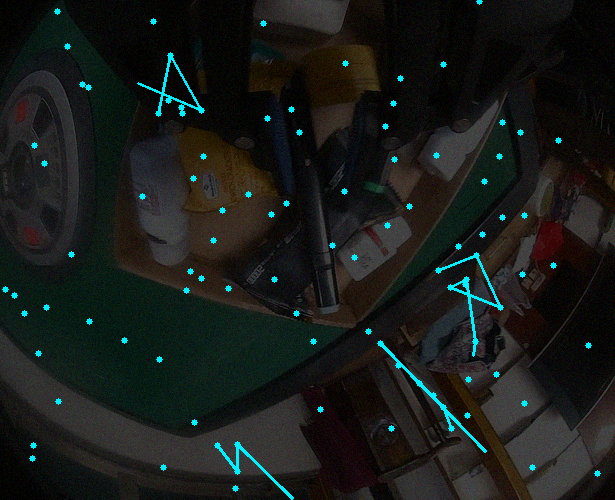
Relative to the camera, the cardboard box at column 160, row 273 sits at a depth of 12.7 centimetres.
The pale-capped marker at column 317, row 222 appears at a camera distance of 12.3 centimetres.
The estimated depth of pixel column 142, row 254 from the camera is 12.6 centimetres.
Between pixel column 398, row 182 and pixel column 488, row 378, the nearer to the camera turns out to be pixel column 398, row 182.
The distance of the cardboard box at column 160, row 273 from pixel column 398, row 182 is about 18.3 centimetres.
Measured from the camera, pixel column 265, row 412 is 122.9 centimetres away.
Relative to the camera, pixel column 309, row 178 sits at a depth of 11.5 centimetres.
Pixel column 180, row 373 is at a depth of 23.3 centimetres.
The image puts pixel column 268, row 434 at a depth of 109.8 centimetres.
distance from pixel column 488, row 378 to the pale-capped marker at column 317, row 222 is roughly 176.0 centimetres
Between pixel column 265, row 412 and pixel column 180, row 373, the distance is 136.1 centimetres.
